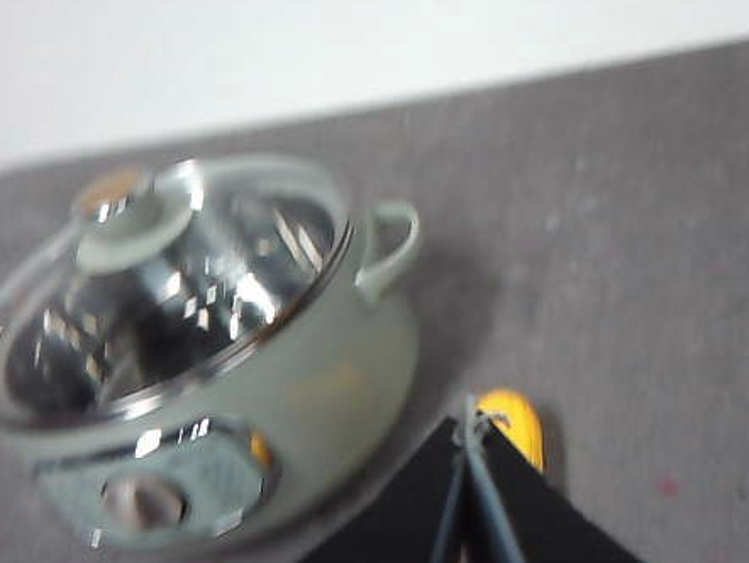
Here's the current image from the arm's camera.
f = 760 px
Planning a pinch grasp: is the pot located at (217, 428) narrower than the 50 cm finger gap? Yes.
So how far away from us is the lid located at (149, 284) in this picture? In centimetres, please. Leave out the unit. 53.1
Checking: how far is the pot located at (217, 428) from my camera right now? In centimetres, please. Leave out the unit. 37.3
